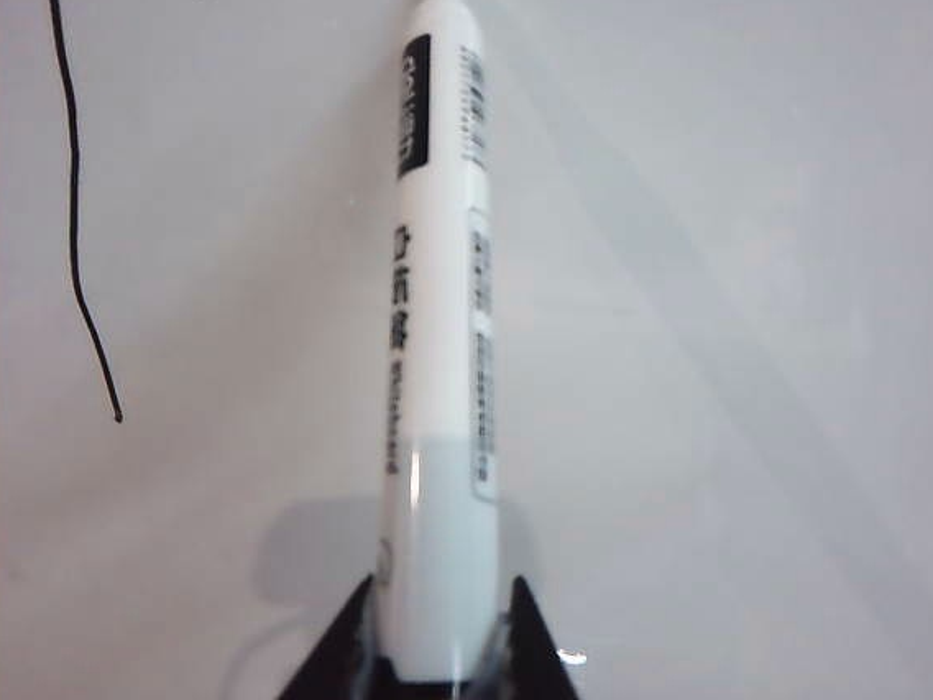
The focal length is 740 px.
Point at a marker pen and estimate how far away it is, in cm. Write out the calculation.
Location: (439, 322)
Edges: (393, 318), (490, 316)
Size in pixels = √((490 − 393)² + (318 − 316)²) = 97 px
True size ≈ 1.4 cm
Distance from the camera = focal length × true size / size in pixels = 740 × 1.4 / 97 = 10.7 cm
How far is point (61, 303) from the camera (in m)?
0.202
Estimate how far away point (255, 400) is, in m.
0.209
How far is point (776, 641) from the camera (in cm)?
21.0
